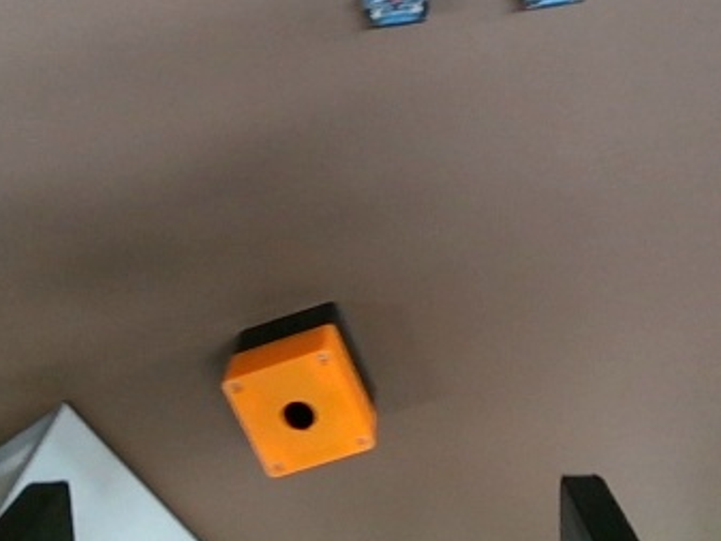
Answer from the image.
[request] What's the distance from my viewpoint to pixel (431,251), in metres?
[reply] Looks like 0.546m.
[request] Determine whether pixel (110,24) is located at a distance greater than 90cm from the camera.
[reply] No
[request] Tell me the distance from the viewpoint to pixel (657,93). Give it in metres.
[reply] It's 0.494m away.
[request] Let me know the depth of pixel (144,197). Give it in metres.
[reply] Its depth is about 0.538m.
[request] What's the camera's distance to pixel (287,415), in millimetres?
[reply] It's about 537mm away.
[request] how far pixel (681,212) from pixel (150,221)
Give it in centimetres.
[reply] Around 34.5cm.
